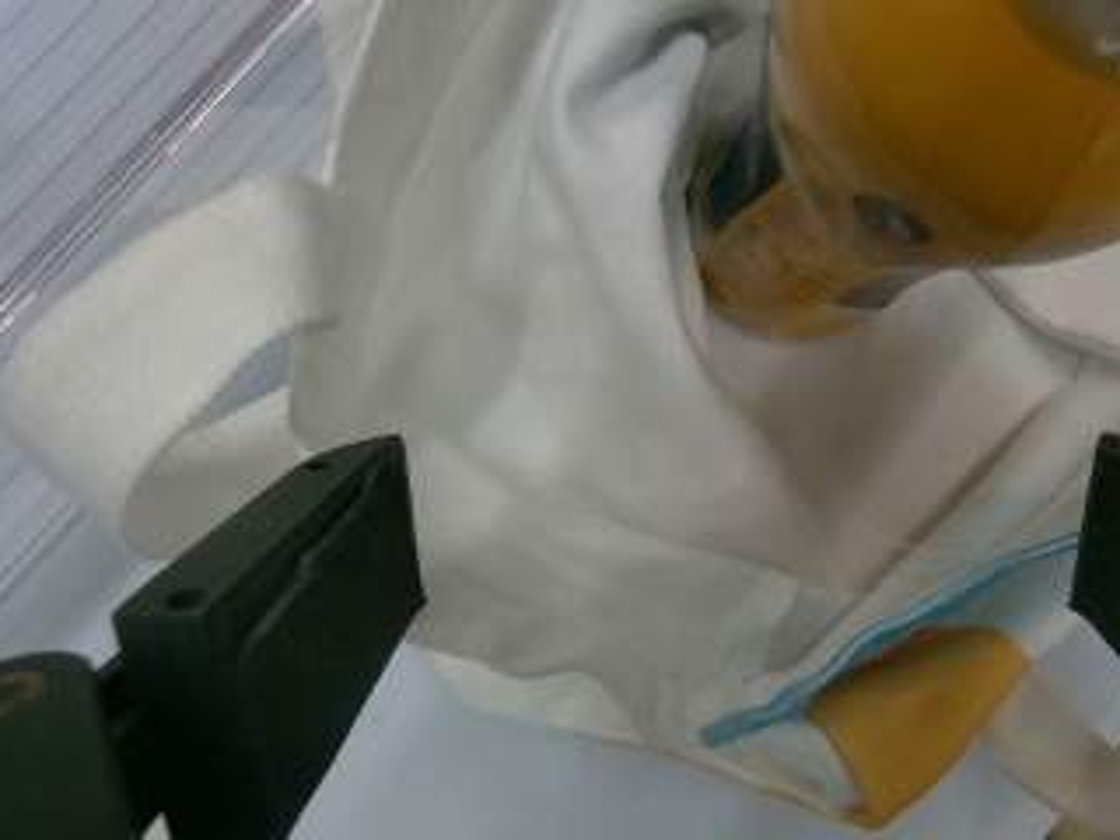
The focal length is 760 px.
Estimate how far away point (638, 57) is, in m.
0.14
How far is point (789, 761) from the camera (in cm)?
14.4
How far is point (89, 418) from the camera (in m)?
0.10
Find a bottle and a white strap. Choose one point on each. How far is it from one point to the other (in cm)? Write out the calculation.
Bottle: at (974, 131), depth ≈ 7.9 cm
White strap: at (134, 355), depth ≈ 9.5 cm
Offset in the image plane ≈ 10.2 cm
Depth offset = 9.5 - 7.9 = 1.6 cm
Distance = sqrt(offset in the image plane^2 + depth offset^2) = sqrt(10.2^2 + 1.6^2) = 10.3 cm
